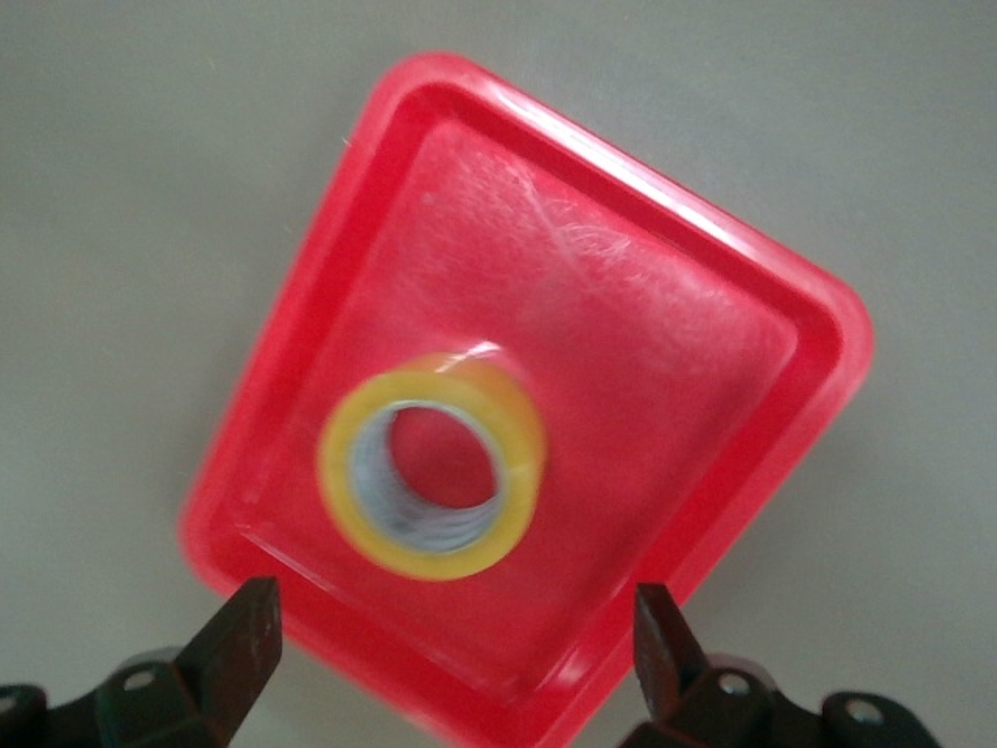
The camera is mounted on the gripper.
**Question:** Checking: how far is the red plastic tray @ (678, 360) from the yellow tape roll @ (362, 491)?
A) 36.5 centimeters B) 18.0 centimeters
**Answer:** B

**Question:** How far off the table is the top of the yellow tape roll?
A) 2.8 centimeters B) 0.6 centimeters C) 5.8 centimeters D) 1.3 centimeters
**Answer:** C

